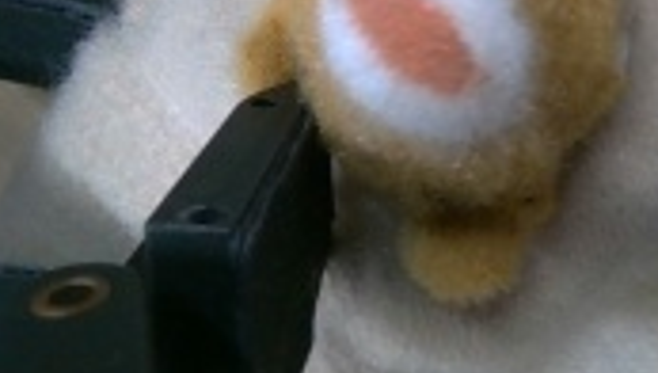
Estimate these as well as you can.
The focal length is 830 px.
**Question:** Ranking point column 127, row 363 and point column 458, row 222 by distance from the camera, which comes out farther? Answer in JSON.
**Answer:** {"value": "point column 458, row 222"}

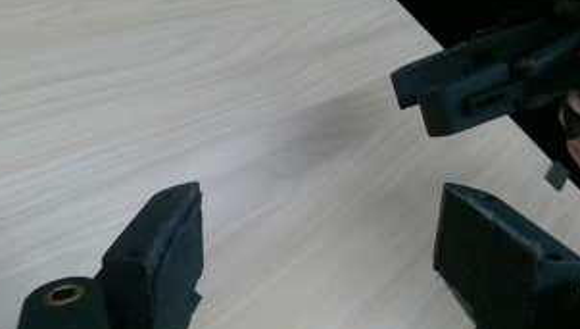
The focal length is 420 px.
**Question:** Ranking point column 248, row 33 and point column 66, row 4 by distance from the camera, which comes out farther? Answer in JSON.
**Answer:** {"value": "point column 248, row 33"}

